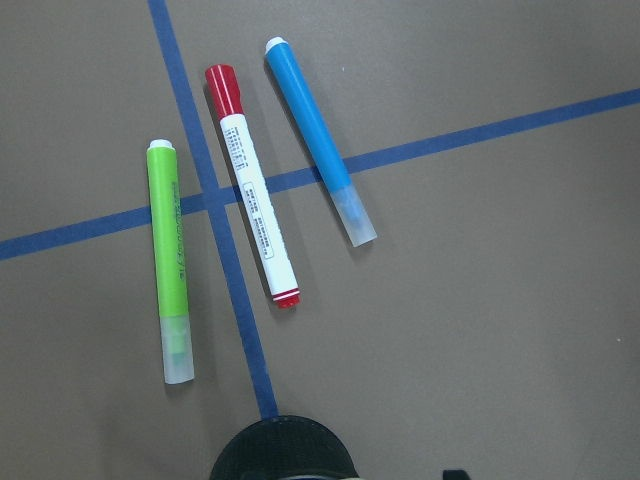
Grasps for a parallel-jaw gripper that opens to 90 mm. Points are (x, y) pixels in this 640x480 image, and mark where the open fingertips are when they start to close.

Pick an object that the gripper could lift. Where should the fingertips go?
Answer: [[135, 262], [205, 256]]

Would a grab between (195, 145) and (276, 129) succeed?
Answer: Yes

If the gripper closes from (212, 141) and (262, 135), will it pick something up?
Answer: Yes

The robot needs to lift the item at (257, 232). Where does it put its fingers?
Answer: [[220, 195], [282, 179]]

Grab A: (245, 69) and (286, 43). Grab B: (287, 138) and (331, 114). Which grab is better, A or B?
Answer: B

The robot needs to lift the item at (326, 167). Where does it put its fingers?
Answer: [[290, 154], [344, 132]]

